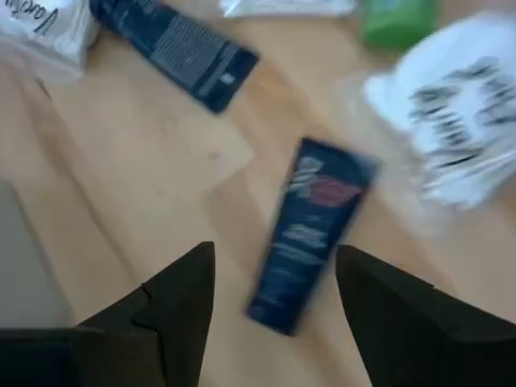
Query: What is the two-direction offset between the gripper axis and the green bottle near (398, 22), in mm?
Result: Right 73mm, up 80mm.
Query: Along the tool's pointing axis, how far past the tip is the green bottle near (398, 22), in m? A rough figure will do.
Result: 0.11m.
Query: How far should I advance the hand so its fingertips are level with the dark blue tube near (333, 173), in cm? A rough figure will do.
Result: 9cm.
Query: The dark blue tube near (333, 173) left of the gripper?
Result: No.
